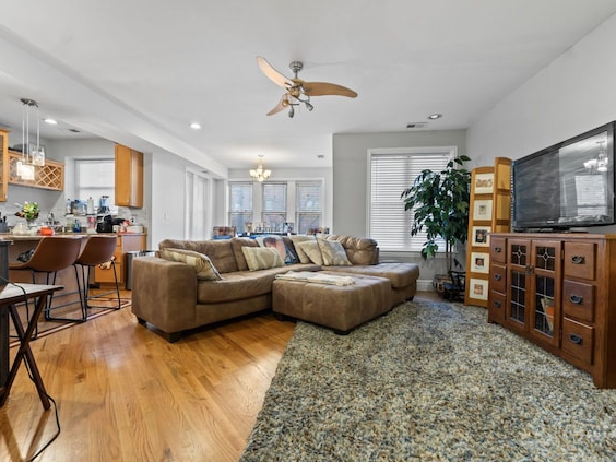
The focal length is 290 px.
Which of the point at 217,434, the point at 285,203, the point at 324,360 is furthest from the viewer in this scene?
the point at 285,203

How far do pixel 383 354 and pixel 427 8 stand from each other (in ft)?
8.04

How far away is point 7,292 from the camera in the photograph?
1230mm

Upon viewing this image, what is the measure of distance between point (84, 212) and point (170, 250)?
3.76 m

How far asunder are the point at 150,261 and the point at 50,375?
3.39ft

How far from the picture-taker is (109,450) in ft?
3.81

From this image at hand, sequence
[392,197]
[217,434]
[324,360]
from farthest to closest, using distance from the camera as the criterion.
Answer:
[392,197]
[324,360]
[217,434]

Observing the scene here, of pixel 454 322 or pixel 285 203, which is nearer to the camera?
pixel 454 322

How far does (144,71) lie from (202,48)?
0.79 m

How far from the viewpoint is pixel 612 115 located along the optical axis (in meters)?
2.18

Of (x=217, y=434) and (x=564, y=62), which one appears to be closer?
(x=217, y=434)

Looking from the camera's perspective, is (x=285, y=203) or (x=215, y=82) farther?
(x=285, y=203)

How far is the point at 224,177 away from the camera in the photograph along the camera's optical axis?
7388 mm

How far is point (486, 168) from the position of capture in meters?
3.40

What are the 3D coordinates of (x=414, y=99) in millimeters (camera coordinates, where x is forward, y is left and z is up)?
(3495, -1259, 1559)

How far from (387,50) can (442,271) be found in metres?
3.23

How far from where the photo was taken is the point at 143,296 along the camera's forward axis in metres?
2.59

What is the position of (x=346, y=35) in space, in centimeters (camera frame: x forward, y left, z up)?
(233, -30, 156)

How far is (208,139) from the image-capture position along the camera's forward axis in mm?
5101

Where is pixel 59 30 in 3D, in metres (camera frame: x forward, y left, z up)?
(2.23, 1.95, 1.57)

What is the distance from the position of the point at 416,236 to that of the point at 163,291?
3746 mm

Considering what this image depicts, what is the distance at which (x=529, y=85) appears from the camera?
10.1ft

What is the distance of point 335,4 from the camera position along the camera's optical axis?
202cm
